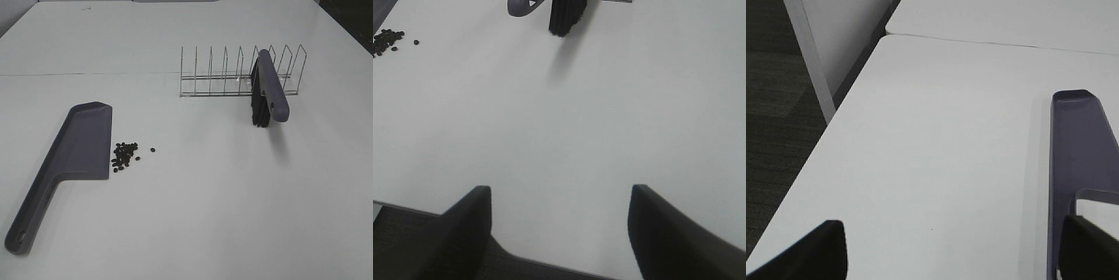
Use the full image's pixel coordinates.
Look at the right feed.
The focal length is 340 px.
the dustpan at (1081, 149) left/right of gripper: right
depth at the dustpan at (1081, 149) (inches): 20.6
